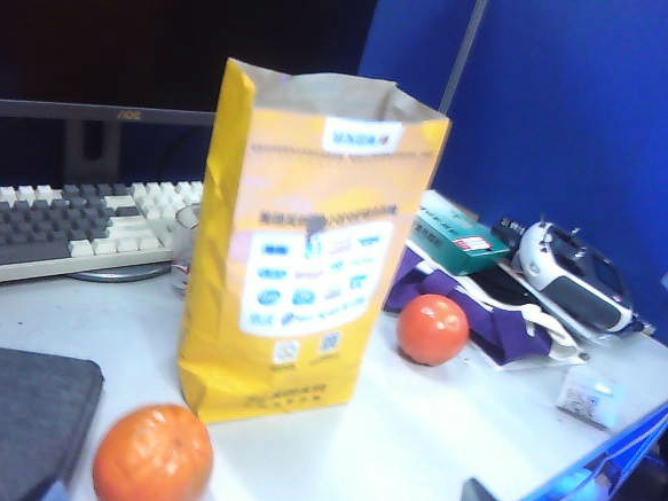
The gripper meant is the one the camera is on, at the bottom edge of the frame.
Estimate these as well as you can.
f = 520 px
How far from the camera would you say the bag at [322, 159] is? No need to be exact.
0.32m
To grab the bag, do I steer left or right?
right
